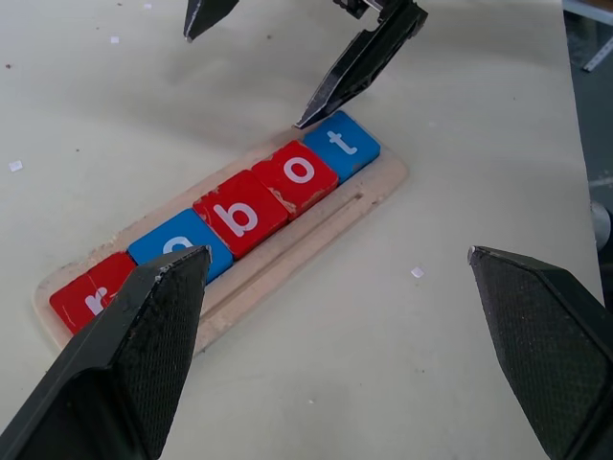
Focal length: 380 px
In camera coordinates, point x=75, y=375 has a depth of 2.2 inches.
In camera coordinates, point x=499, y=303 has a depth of 3.4 inches.
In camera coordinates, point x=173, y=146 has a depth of 7.3 inches.
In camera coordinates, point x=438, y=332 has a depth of 6.5 inches.
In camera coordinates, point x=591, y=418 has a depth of 2.4 inches.
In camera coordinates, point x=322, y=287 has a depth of 6.5 inches.
